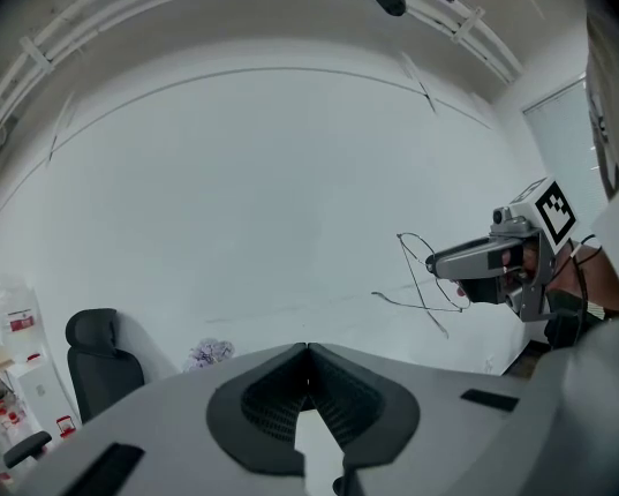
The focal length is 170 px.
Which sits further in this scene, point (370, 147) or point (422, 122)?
point (422, 122)

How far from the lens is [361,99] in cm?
65.7

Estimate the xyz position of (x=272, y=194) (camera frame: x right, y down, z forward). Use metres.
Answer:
(-0.122, -0.179, 0.561)

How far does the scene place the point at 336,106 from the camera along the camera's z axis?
0.630 m

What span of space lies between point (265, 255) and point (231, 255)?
0.111m

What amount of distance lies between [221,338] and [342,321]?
0.415 metres

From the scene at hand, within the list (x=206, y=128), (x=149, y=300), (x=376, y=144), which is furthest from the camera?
(x=376, y=144)

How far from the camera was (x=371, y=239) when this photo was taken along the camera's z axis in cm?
60.6

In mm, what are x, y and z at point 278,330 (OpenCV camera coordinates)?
(-103, 270, 529)

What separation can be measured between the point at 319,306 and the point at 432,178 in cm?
76.1

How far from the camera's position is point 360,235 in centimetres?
59.9

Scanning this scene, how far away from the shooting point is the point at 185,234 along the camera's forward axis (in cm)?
50.4

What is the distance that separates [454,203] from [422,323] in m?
0.594

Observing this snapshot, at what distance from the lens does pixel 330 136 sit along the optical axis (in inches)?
24.10

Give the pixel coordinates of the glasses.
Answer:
(416,270)

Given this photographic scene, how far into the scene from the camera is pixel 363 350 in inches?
22.14

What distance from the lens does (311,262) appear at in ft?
1.853

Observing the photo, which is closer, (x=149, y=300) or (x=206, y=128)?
(x=149, y=300)
